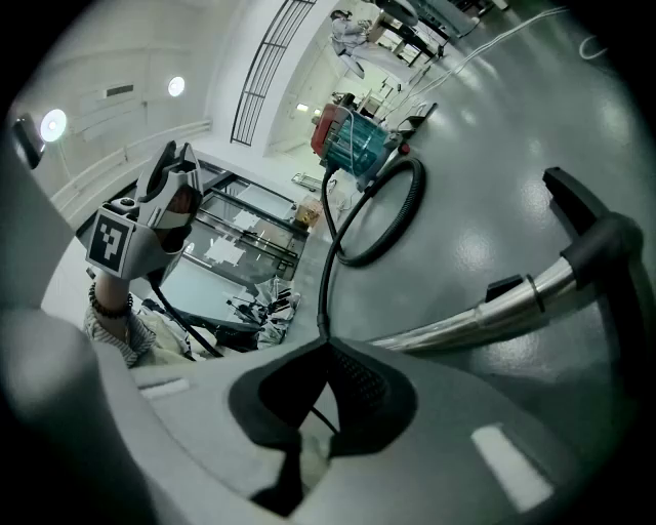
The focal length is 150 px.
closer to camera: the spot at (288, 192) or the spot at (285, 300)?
the spot at (285, 300)
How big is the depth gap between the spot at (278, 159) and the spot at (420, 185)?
3.83 metres
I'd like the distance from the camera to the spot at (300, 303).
1.27 metres
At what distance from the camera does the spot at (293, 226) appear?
3.49 metres
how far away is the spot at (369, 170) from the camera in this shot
0.71 metres
